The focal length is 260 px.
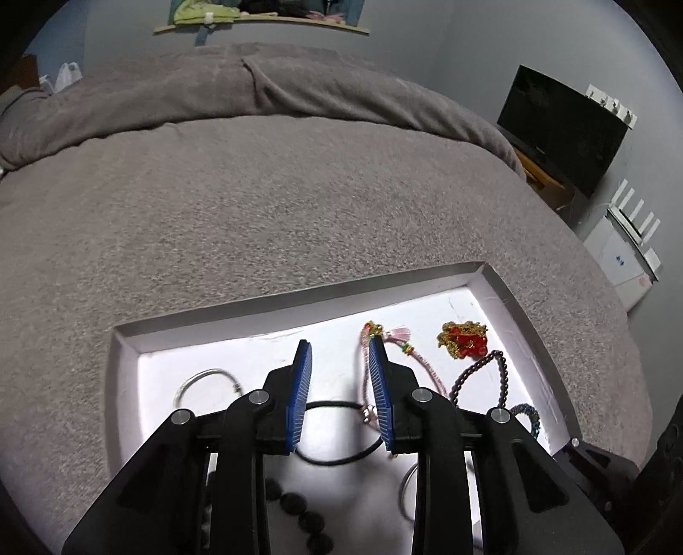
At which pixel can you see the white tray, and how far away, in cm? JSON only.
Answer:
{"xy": [128, 354], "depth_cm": 12.4}

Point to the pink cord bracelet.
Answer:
(416, 359)

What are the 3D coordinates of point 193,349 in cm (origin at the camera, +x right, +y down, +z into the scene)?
(-9.9, 4.5, 15.2)

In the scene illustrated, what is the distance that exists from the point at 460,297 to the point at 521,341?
0.232 feet

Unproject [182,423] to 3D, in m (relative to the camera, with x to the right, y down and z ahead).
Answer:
(-0.050, 0.044, 0.062)

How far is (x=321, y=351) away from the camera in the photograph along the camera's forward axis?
171 millimetres

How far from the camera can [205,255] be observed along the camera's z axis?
20.6 cm

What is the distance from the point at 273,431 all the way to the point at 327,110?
572 mm

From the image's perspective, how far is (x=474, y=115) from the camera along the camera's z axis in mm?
573

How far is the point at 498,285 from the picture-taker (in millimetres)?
201

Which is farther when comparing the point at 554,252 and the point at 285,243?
the point at 554,252

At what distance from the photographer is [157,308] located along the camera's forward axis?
165 mm

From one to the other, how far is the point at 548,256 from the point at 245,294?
0.42m

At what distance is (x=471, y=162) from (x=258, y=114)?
1.509 ft

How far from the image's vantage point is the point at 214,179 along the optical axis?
0.908 feet

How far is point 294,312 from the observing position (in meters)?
0.17

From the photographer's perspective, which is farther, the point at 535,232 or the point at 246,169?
the point at 535,232

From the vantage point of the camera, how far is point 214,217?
0.23 metres

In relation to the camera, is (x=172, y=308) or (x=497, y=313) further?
(x=497, y=313)
